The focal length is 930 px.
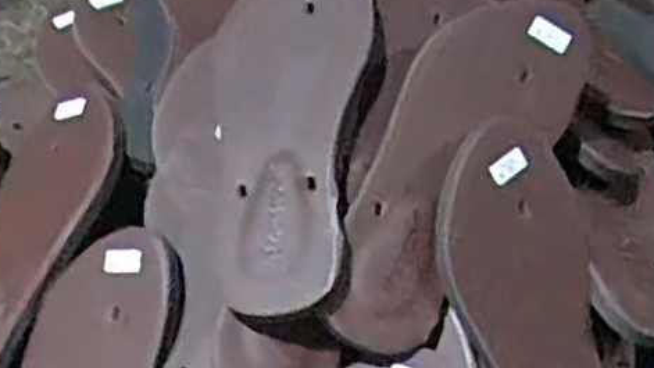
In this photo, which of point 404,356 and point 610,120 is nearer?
point 404,356

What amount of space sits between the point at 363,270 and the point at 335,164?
2.45 inches

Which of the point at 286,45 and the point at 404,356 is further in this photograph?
the point at 286,45

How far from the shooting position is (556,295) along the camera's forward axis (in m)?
0.547

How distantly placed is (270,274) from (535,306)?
6.13 inches

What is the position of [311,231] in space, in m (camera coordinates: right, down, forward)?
(-0.009, 0.026, 0.508)

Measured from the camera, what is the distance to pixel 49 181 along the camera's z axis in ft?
1.997

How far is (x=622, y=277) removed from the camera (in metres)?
0.581

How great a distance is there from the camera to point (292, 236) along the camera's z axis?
50.8 centimetres

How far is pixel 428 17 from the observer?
1.971 feet

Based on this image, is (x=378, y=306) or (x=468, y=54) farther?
(x=468, y=54)

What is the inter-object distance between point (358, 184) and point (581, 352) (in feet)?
0.534

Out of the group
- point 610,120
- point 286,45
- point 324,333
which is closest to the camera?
point 324,333

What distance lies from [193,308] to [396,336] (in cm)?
11.3

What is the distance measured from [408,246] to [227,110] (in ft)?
0.429

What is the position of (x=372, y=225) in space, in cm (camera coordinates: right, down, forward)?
(2.5, 2.4, 52.7)

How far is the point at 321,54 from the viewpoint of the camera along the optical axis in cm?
56.5

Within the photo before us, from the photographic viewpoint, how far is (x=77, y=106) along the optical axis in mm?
612

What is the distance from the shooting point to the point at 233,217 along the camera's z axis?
0.523 m

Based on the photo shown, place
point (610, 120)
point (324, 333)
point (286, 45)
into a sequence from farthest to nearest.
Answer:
1. point (610, 120)
2. point (286, 45)
3. point (324, 333)

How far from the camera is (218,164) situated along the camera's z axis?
0.538 meters

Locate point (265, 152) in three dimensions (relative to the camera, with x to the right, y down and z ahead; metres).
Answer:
(-0.035, -0.018, 0.531)

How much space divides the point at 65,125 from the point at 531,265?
0.313m
